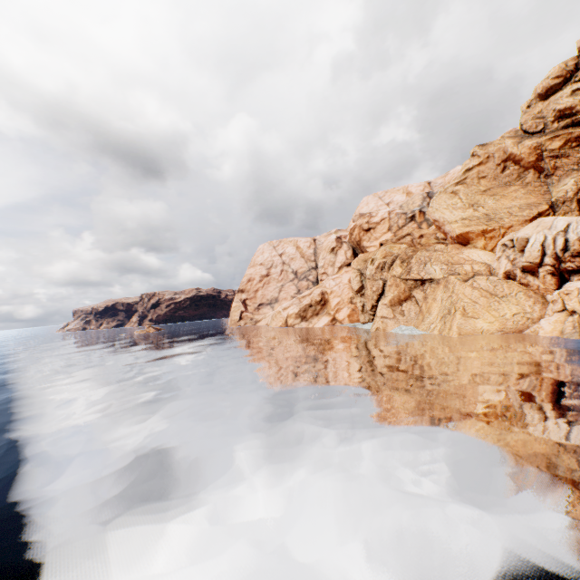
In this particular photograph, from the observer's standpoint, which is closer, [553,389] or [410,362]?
[553,389]

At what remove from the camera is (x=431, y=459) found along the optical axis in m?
10.8

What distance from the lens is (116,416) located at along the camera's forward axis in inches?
720

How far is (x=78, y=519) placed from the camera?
365 inches

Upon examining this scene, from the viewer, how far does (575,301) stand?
97.1ft

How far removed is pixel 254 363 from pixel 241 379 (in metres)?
5.59

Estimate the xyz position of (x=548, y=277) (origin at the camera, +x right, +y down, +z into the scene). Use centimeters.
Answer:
(3117, -147, 3494)

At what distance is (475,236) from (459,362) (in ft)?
104

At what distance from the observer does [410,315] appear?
45.2 m

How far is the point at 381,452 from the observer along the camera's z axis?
454 inches

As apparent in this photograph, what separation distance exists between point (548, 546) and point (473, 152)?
53635mm

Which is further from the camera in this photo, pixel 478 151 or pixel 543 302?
pixel 478 151

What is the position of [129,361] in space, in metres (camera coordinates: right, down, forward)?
(-21.79, 9.64, 39.28)

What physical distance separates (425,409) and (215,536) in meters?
11.6

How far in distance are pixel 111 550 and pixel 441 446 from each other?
11.6 metres

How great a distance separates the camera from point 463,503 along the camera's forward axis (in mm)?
8500

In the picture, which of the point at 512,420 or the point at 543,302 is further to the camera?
the point at 543,302

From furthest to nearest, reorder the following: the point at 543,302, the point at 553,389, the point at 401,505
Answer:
the point at 543,302 > the point at 553,389 > the point at 401,505

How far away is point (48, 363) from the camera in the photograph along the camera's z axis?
142 ft

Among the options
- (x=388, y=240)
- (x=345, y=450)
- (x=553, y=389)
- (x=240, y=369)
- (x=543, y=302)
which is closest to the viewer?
(x=345, y=450)

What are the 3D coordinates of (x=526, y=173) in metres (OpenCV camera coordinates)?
(33.56, -16.49, 41.06)

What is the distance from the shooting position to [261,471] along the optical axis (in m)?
11.0

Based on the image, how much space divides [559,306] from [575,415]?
1004 inches
